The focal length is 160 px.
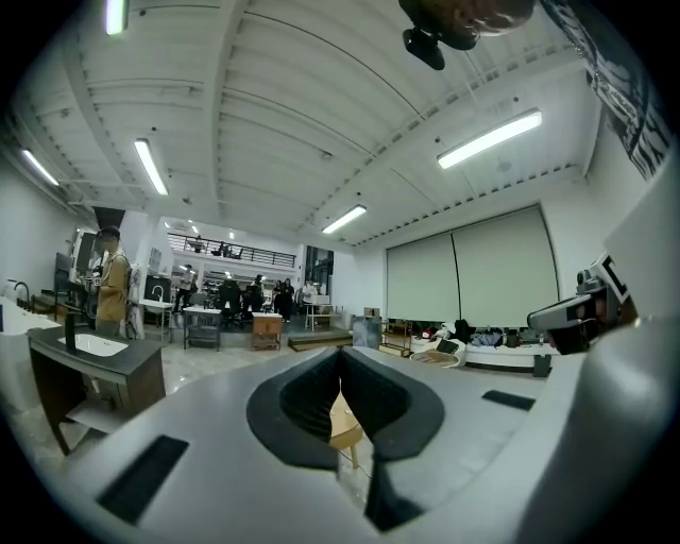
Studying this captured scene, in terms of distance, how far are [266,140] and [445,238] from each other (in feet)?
11.610

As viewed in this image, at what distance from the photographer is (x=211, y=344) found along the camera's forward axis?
8.666ft

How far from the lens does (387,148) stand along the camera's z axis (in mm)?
1586

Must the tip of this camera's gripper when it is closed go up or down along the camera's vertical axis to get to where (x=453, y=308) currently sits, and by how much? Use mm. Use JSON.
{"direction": "down", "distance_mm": 701}

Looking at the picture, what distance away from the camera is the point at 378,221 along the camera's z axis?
3455 mm

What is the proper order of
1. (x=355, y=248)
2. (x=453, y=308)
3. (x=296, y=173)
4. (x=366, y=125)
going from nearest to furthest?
(x=366, y=125) < (x=296, y=173) < (x=453, y=308) < (x=355, y=248)

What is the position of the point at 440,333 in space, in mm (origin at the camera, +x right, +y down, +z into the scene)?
(1916, 1175, 2595)

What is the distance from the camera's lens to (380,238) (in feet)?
13.708

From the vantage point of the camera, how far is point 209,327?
264.1 centimetres

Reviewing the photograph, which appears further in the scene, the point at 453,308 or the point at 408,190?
the point at 453,308

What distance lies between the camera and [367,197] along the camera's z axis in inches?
102.35

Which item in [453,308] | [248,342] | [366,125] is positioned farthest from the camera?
[248,342]

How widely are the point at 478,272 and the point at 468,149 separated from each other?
224.7cm

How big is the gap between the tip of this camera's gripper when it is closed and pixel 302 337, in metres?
3.968

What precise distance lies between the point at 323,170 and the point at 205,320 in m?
3.506

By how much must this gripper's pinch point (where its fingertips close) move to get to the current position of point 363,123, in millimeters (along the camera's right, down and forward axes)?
(261, -1573, 1196)

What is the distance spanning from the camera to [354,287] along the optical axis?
4.881m

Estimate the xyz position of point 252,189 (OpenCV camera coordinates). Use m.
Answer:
(-1.451, -1.375, 2.370)

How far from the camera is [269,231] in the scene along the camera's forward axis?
12.010 ft

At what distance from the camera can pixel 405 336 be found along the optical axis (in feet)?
9.958

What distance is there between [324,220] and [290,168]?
1.525 meters

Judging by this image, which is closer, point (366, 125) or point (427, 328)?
point (366, 125)

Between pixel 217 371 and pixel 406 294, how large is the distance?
3938mm

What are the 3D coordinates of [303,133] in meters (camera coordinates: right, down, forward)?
(-0.380, -1.514, 1.430)

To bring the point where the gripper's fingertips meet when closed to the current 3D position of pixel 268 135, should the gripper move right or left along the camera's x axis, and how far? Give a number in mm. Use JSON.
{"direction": "left", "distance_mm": 795}

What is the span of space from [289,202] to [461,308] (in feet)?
12.609

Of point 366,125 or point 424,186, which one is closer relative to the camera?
point 366,125
